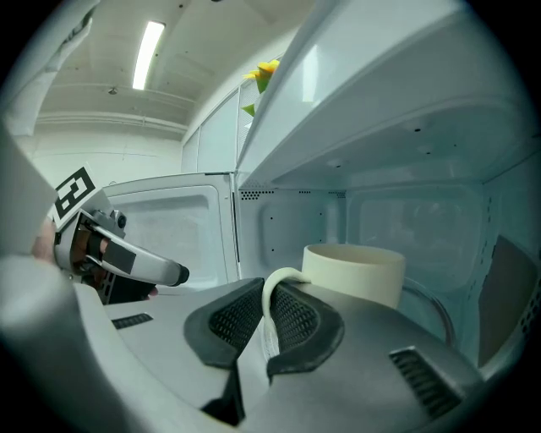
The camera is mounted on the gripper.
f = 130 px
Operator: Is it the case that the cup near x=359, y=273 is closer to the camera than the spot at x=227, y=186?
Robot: yes
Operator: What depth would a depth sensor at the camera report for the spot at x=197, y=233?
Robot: Approximately 20.2 cm.
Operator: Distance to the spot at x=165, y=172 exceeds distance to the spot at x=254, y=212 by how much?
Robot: The spot at x=165, y=172 is 199.6 cm farther back.
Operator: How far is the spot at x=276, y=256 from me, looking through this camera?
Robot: 25.8 cm or so.
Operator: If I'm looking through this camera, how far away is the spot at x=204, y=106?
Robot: Roughly 165.6 cm.
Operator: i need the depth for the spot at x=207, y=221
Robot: Somewhere near 20.3 cm.
